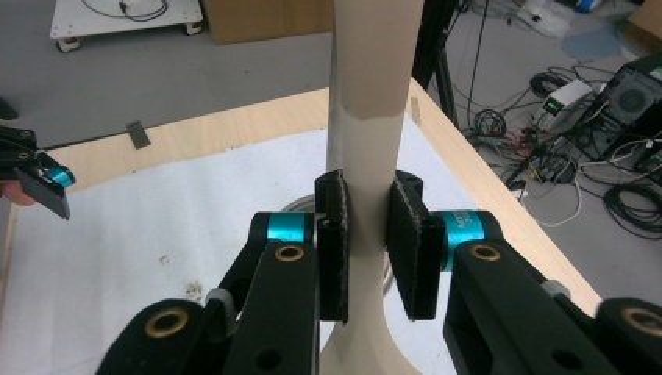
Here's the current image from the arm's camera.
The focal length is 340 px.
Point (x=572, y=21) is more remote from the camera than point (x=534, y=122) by 2 feet.
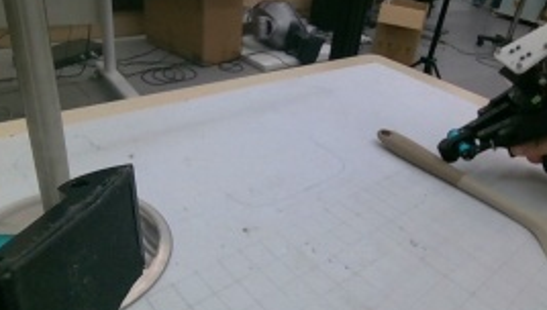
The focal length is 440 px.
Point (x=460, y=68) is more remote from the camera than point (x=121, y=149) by 8 feet.
